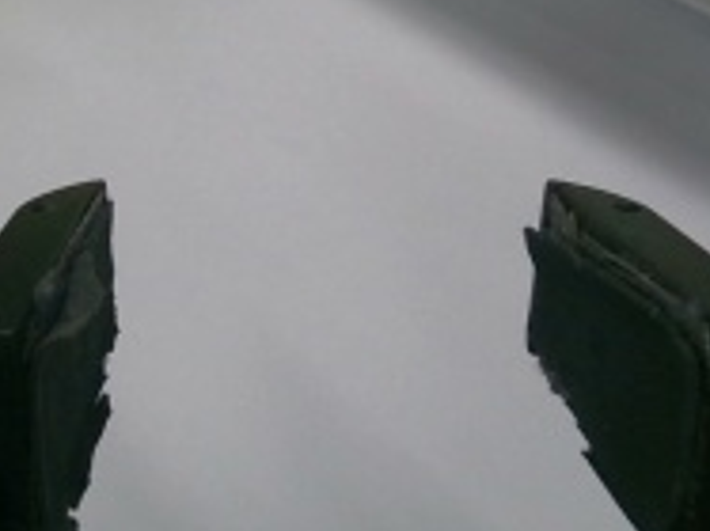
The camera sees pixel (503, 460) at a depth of 8.4 inches.
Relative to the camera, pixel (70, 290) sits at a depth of 3.2 inches.
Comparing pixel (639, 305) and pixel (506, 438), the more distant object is pixel (506, 438).
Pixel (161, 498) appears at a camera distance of 8.9 inches.
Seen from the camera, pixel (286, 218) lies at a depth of 9.9 inches.
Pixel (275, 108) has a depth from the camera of 10.6 inches.
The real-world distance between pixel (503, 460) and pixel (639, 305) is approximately 5.4 inches.
